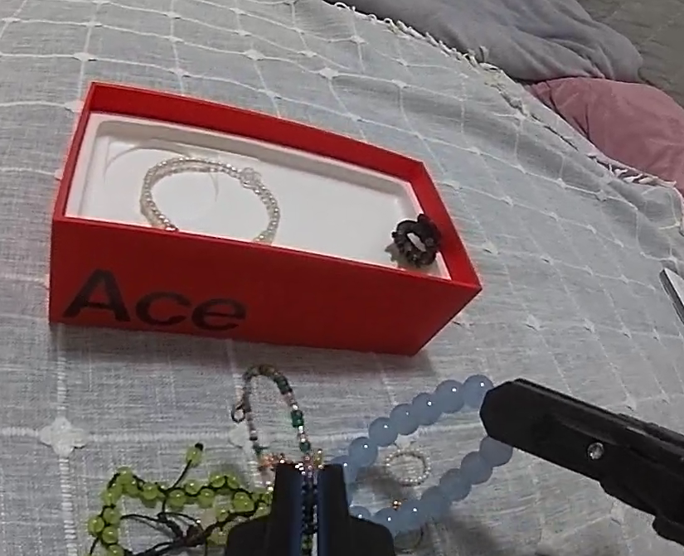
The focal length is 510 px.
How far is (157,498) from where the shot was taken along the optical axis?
154 millimetres

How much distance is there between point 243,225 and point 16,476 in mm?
130

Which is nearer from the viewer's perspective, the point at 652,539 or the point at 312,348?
the point at 312,348

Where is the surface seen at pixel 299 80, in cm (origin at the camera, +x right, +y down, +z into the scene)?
(-3.4, -17.4, 42.5)

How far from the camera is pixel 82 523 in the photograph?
136 millimetres

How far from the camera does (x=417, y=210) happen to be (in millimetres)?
269

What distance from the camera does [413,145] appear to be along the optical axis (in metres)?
0.432

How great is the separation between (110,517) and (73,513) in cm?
1.3

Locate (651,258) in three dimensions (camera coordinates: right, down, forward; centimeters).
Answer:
(42.1, -4.1, 60.6)

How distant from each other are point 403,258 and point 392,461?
0.310ft

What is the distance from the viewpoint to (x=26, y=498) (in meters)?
0.132

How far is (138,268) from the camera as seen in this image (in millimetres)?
169

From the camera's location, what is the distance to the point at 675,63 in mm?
948

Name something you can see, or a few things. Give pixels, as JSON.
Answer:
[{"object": "pearl bracelet", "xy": [209, 195]}, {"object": "dark beaded bracelet", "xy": [415, 240]}, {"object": "multicoloured bead chain", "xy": [274, 411]}, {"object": "green bead bracelet", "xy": [155, 507]}, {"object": "light blue bead bracelet", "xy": [411, 440]}]

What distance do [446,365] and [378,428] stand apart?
77mm

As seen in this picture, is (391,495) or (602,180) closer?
(391,495)

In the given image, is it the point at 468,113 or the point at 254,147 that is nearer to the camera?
the point at 254,147

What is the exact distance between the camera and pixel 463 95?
23.51 inches
